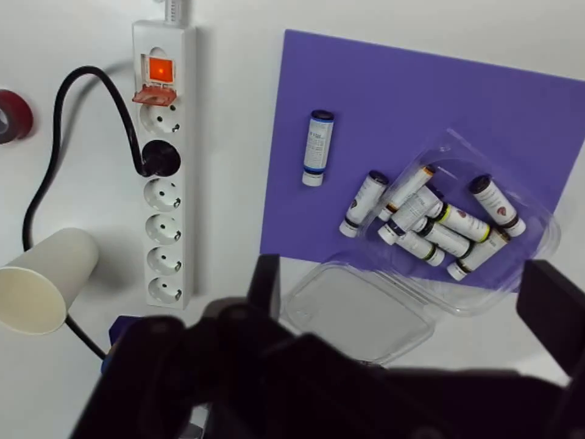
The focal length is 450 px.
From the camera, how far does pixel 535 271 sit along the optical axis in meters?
0.144

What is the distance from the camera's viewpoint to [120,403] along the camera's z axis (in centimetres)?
8.6

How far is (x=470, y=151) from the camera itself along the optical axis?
47.0 cm

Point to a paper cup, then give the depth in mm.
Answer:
(58, 269), 490 mm

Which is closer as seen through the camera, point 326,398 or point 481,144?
point 326,398

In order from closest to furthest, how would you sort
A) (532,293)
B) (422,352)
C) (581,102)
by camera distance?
(532,293), (581,102), (422,352)

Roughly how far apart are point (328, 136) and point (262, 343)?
376 mm

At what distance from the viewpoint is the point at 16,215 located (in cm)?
55.6

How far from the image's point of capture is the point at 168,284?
0.554m

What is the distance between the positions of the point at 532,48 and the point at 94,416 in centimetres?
47.7

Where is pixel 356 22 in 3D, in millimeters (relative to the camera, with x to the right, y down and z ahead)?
(61, -189, 426)

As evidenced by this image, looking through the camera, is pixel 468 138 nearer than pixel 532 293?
No

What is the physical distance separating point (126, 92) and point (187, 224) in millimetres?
152

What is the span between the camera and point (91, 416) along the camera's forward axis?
0.271 feet

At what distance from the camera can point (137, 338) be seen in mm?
105

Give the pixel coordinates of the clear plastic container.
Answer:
(469, 302)

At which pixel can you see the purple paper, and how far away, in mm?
[431, 91], 446 mm

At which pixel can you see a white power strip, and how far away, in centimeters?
(170, 207), 49.9 centimeters

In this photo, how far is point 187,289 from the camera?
1.824 feet

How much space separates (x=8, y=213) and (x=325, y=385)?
1.920ft

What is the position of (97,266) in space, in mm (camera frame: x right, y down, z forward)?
(-247, 60, 584)

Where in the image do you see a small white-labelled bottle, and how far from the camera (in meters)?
(319, 147), 0.460 meters
